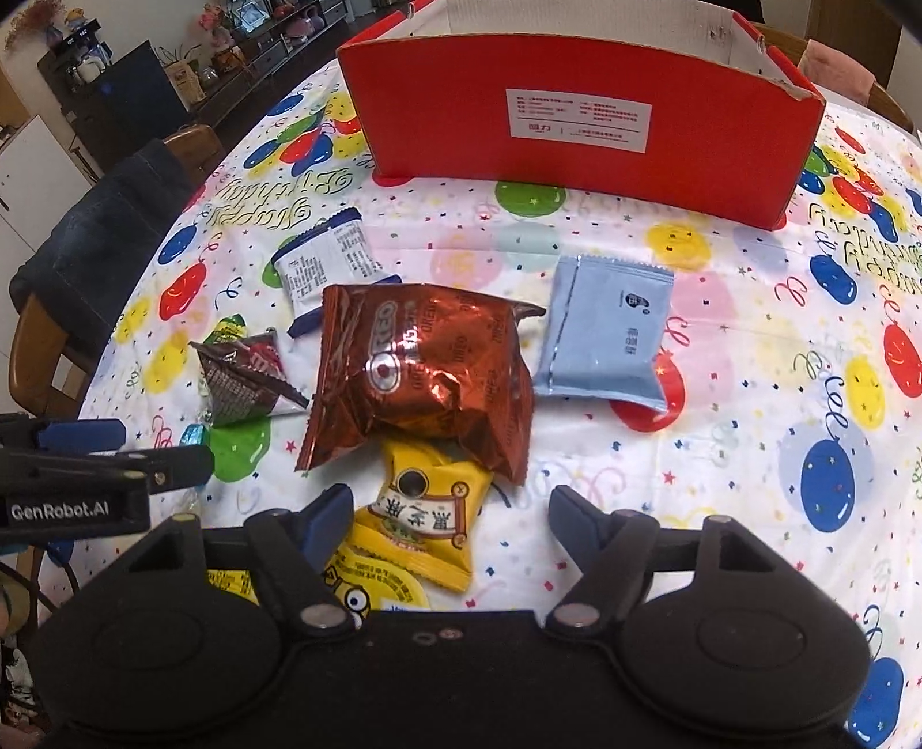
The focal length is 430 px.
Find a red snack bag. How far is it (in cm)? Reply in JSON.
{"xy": [424, 360], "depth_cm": 14.9}
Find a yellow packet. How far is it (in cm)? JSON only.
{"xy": [424, 510], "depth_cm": 15.3}
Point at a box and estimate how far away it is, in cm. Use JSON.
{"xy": [670, 102], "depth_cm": 16.4}
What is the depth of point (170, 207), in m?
0.440
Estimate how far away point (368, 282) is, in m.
0.221
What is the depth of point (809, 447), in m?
0.152
